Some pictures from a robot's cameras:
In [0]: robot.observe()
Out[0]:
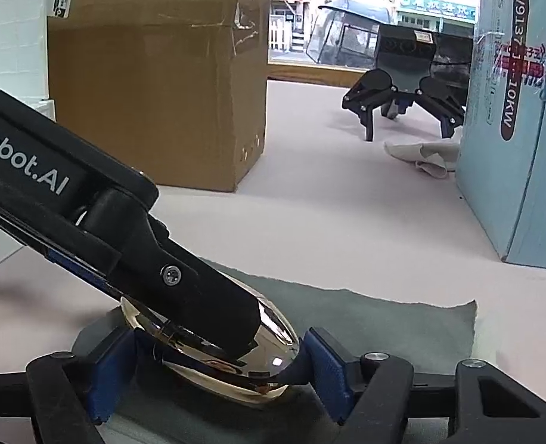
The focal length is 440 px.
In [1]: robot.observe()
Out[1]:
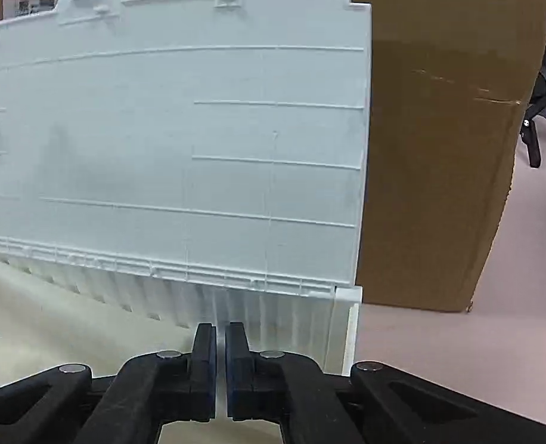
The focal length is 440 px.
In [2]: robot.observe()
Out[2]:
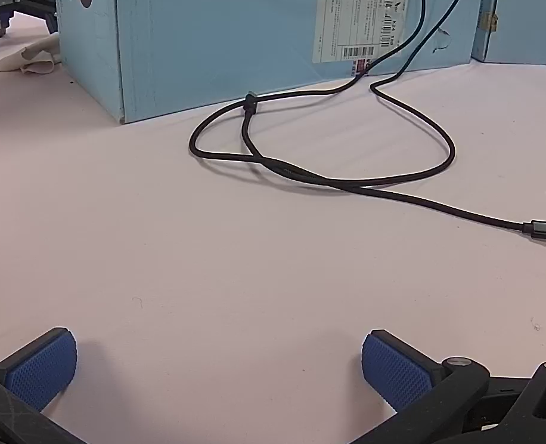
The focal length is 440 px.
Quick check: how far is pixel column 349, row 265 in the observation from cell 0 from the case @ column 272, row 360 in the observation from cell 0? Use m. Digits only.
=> 0.168
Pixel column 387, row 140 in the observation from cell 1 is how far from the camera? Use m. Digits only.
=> 0.199
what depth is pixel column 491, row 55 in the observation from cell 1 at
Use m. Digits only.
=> 0.165
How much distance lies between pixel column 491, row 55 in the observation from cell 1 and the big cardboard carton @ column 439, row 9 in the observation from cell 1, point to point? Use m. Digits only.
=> 0.030
